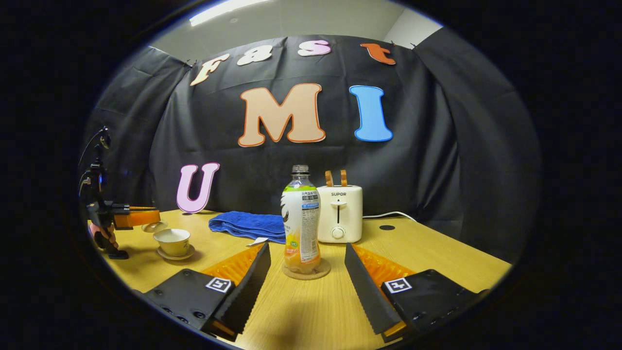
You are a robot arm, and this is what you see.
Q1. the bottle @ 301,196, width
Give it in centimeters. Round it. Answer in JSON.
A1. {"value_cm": 6}

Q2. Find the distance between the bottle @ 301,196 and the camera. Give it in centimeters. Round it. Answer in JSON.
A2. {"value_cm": 23}

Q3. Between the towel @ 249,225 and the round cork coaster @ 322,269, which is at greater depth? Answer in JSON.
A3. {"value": "towel"}

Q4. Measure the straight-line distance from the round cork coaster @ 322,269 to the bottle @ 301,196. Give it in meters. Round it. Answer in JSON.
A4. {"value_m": 0.18}

